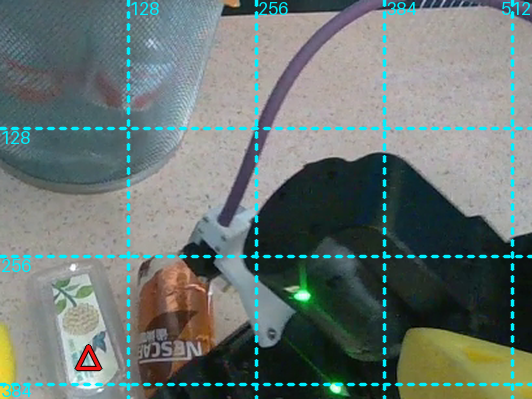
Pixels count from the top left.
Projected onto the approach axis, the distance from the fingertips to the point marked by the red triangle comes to sixteen centimetres.
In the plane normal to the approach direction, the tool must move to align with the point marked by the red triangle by seven centimetres to the left and eighteen centimetres down.
